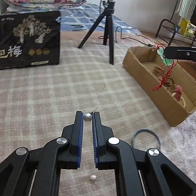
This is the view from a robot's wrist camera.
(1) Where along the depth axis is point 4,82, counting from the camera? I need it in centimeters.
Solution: 25.9 centimeters.
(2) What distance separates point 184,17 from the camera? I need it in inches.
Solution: Maybe 58.0 inches.
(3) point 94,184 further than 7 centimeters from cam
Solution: yes
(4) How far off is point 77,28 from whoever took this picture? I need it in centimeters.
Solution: I'd say 59.8 centimeters.
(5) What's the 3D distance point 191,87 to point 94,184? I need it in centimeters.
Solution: I'd say 39.8 centimeters.
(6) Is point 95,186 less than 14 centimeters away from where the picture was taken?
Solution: no
